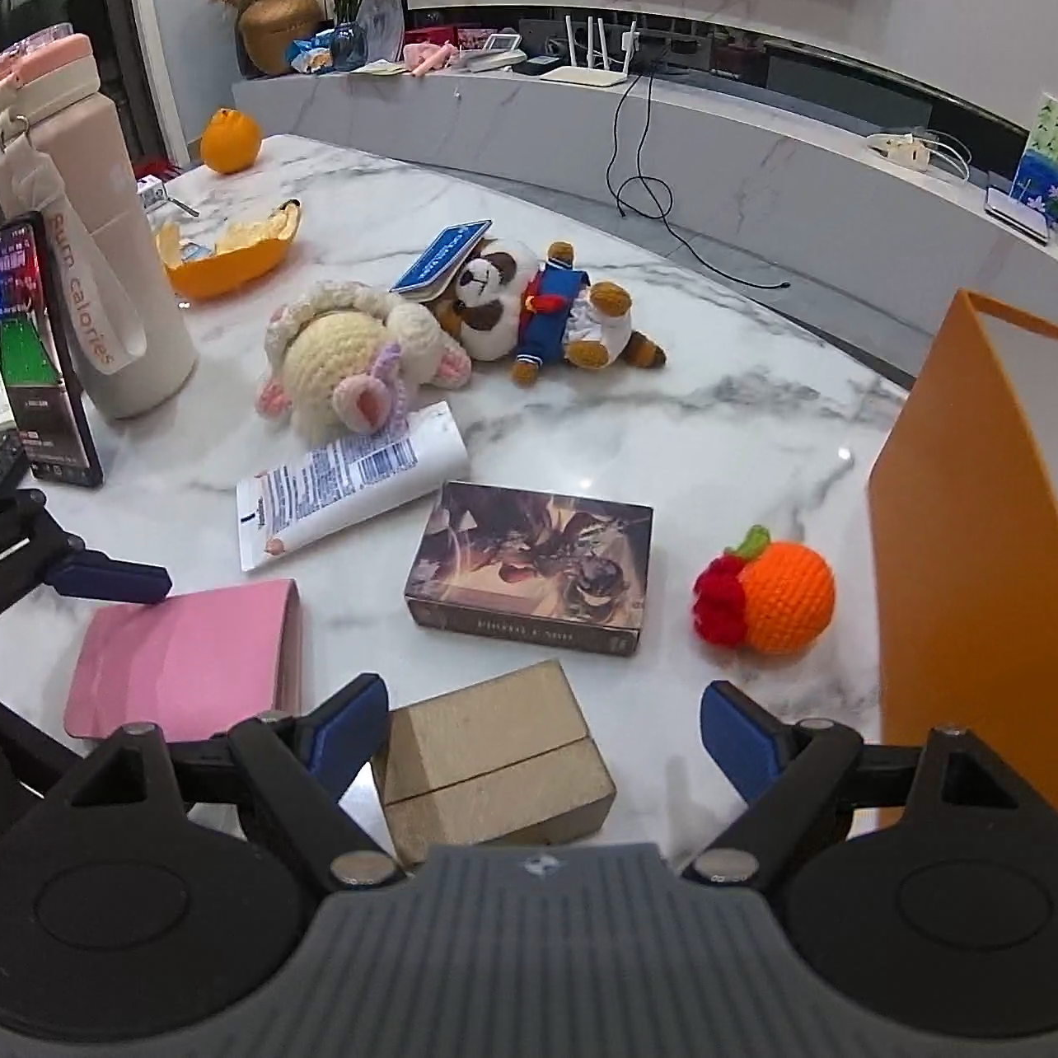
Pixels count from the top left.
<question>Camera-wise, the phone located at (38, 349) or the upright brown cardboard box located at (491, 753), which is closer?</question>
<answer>The nearer one is the upright brown cardboard box.</answer>
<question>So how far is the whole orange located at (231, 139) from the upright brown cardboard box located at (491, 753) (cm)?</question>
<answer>About 76.1 centimeters, straight-line.</answer>
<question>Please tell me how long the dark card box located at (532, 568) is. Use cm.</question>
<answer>8.6 centimeters.</answer>
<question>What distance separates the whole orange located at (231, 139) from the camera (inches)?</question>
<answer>It's about 21.7 inches away.</answer>
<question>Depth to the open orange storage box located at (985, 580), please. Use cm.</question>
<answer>The open orange storage box located at (985, 580) sits about 15.3 centimeters away.</answer>
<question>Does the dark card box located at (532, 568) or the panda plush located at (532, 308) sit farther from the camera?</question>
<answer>I think the panda plush.</answer>
